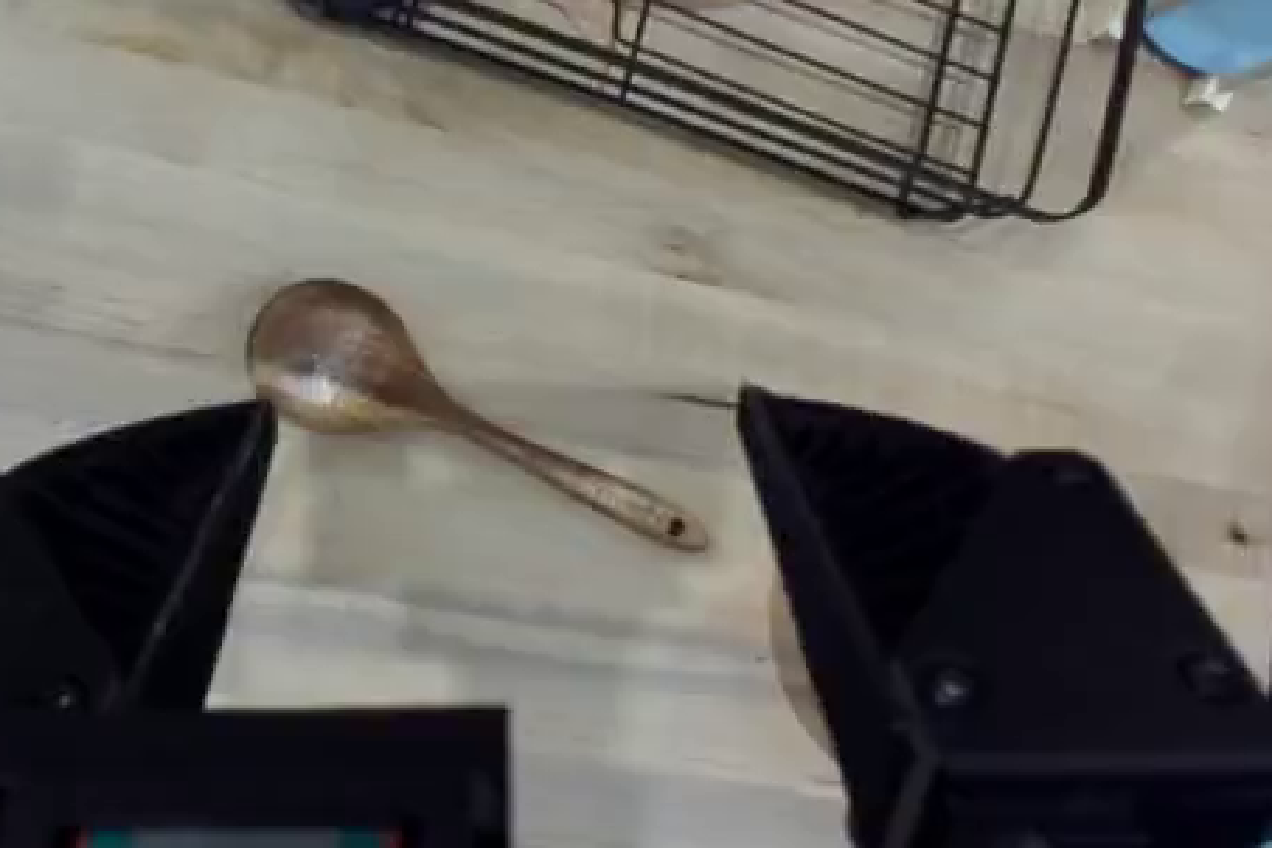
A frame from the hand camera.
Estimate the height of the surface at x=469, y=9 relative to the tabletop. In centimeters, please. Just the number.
2.2
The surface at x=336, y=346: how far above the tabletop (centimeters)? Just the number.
1.6
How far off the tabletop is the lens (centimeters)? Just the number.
48.9
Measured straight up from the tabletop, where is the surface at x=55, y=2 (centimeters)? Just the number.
0.0
